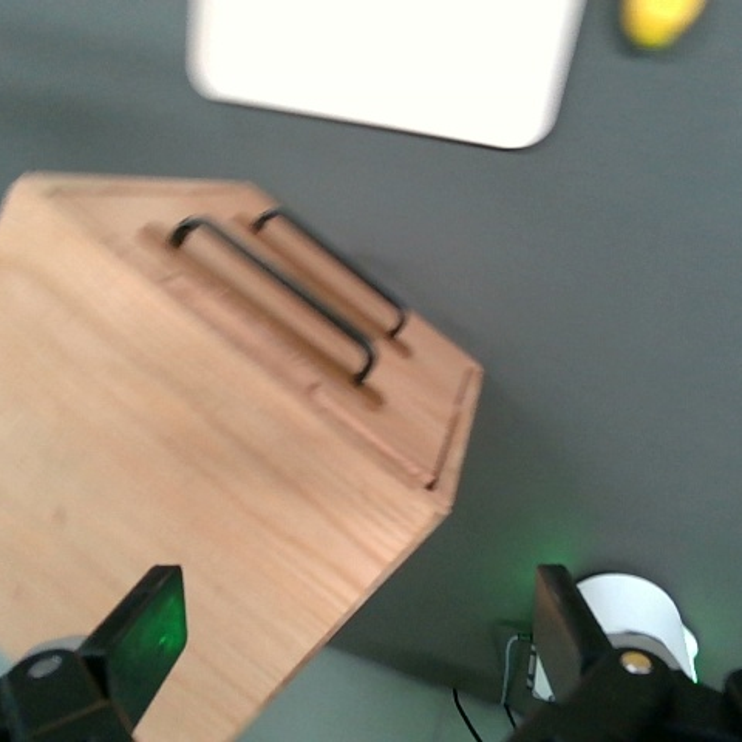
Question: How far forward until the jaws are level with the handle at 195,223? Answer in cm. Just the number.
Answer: 26.5

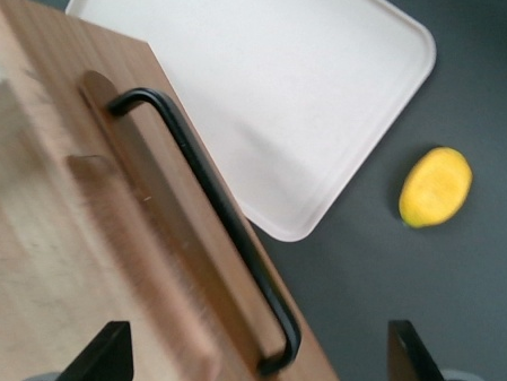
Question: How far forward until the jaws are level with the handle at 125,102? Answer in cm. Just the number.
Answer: 7.5

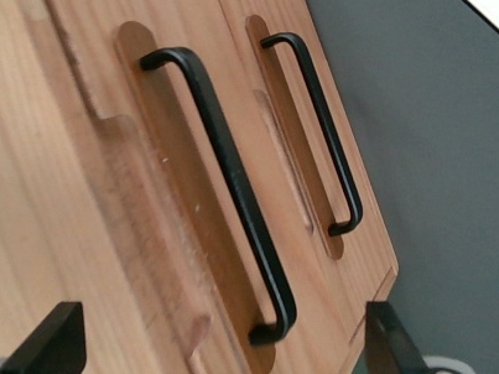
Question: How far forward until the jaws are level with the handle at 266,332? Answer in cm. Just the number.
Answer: 9.7

